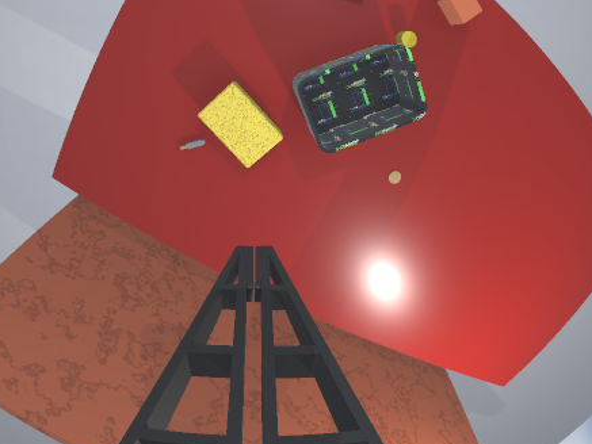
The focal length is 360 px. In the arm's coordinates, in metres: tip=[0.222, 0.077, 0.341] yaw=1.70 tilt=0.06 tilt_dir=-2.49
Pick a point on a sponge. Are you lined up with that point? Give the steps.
Sponge: at (240, 125)
Spot straight below the gripper: (263, 103)
Error right in the picture ≈ -0.029 m
Error up in the picture ≈ -0.023 m
Picture right, in the arm's axes = (cos(yaw), sin(yaw)) = (cos(1.70), sin(1.70)) = (-0.129, 0.992)
Picture up, in the arm's axes = (-sin(yaw), cos(yaw)) = (-0.992, -0.129)
Move = error right × picture right + error up × picture up = -0.029 × (-0.129, 0.992) + (-0.023) × (-0.992, -0.129) = (0.027, -0.026) m
Target = tip + move = (0.222, 0.077) + (0.027, -0.026) = (0.249, 0.051) m
Length of the move = √(0.027² + (-0.026)²) = 0.037 m
Lined up (within 0.02 m)? 0.037 ≥ 0.02, so no
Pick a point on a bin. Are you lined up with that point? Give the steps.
Bin: at (361, 96)
Spot straight below the gripper: (263, 103)
Error right in the picture ≈ 0.139 m
Error up in the picture ≈ 0.013 m
Picture right, in the arm's axes = (cos(yaw), sin(yaw)) = (cos(1.70), sin(1.70)) = (-0.129, 0.992)
Picture up, in the arm's axes = (-sin(yaw), cos(yaw)) = (-0.992, -0.129)
Move = error right × picture right + error up × picture up = 0.139 × (-0.129, 0.992) + 0.013 × (-0.992, -0.129) = (-0.031, 0.136) m
Target = tip + move = (0.222, 0.077) + (-0.031, 0.136) = (0.191, 0.213) m
Length of the move = √((-0.031)² + 0.136²) = 0.139 m
Lined up (within 0.02 m)? 0.139 ≥ 0.02, so no
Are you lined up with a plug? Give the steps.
Plug: at (193, 144)
Spot straight below the gripper: (263, 103)
Error right in the picture ≈ -0.099 m
Error up in the picture ≈ -0.058 m
Picture right, in the arm's axes = (cos(yaw), sin(yaw)) = (cos(1.70), sin(1.70)) = (-0.129, 0.992)
Picture up, in the arm's axes = (-sin(yaw), cos(yaw)) = (-0.992, -0.129)
Move = error right × picture right + error up × picture up = -0.099 × (-0.129, 0.992) + (-0.058) × (-0.992, -0.129) = (0.070, -0.091) m
Target = tip + move = (0.222, 0.077) + (0.070, -0.091) = (0.292, -0.014) m
Length of the move = √(0.070² + (-0.091)²) = 0.115 m
Lined up (within 0.02 m)? 0.115 ≥ 0.02, so no
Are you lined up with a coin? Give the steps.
Coin: at (394, 176)
Spot straight below the gripper: (263, 103)
Error right in the picture ≈ 0.203 m
Error up in the picture ≈ -0.106 m
Picture right, in the arm's axes = (cos(yaw), sin(yaw)) = (cos(1.70), sin(1.70)) = (-0.129, 0.992)
Picture up, in the arm's axes = (-sin(yaw), cos(yaw)) = (-0.992, -0.129)
Move = error right × picture right + error up × picture up = 0.203 × (-0.129, 0.992) + (-0.106) × (-0.992, -0.129) = (0.079, 0.215) m
Target = tip + move = (0.222, 0.077) + (0.079, 0.215) = (0.301, 0.292) m
Length of the move = √(0.079² + 0.215²) = 0.229 m
Lined up (within 0.02 m)? 0.229 ≥ 0.02, so no
